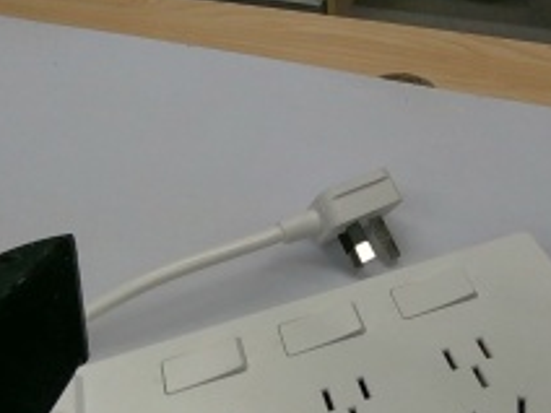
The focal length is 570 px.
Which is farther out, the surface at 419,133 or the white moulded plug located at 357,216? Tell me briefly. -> The farther one is the surface at 419,133.
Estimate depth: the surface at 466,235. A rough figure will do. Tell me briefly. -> It's roughly 254 millimetres from the lens.
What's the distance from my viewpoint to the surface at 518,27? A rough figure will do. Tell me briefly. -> The depth is 1425 millimetres.
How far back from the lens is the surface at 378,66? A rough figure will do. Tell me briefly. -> It's 389 millimetres away.
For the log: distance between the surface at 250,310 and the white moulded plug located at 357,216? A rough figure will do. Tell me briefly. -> About 61 millimetres apart.
